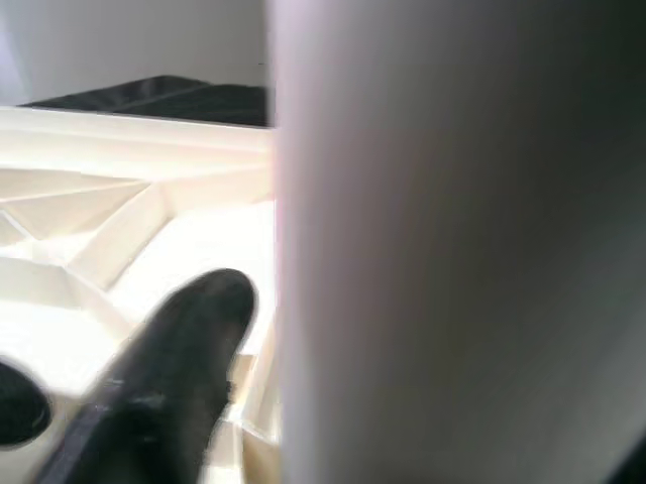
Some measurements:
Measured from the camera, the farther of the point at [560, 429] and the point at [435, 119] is the point at [560, 429].
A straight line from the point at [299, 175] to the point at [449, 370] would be 4 cm long.
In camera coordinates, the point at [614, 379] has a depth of 6 cm.
